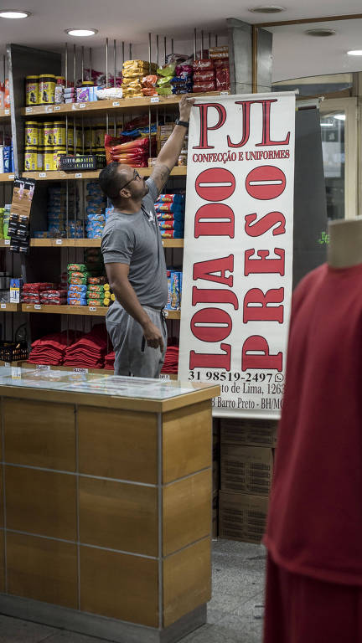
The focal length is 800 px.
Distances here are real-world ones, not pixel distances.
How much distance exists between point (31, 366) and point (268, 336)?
6.56 ft

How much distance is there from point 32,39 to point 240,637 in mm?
4108

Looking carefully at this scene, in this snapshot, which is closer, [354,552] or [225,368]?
[354,552]

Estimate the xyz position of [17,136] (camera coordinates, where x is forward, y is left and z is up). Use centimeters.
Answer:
(562, 115, 130)

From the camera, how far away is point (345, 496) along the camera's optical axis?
125cm

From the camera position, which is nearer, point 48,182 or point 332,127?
point 332,127

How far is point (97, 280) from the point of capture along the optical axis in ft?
17.5

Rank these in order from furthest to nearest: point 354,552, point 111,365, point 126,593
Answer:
point 111,365, point 126,593, point 354,552

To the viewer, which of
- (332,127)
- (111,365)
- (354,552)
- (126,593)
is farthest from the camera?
(111,365)

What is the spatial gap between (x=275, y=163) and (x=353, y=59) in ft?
2.89

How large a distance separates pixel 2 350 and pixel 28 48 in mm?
2155

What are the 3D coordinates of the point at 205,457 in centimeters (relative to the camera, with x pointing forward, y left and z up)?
(326, -10, -56)

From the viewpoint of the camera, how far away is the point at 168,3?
4543 mm

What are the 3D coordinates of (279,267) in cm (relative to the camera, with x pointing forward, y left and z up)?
(428, -53, 29)

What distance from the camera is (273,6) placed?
4492mm

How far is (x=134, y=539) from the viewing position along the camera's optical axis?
305 cm

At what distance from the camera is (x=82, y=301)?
17.7ft

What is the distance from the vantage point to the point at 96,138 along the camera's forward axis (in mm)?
5625

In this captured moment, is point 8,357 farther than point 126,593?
Yes

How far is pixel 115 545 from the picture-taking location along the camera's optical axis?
311 cm

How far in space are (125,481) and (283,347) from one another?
1.51 metres

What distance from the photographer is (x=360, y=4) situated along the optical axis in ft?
14.6

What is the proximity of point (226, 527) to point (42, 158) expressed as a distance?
288 centimetres
